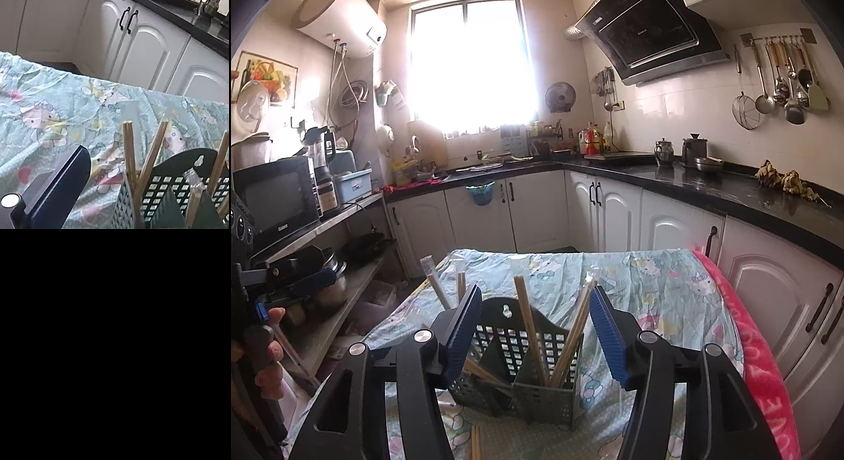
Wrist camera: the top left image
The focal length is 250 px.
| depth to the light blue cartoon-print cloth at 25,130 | 44.6 cm |
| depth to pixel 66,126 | 49.0 cm |
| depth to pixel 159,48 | 107.6 cm |
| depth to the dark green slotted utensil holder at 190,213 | 22.9 cm |
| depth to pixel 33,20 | 138.5 cm |
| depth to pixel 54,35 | 153.2 cm |
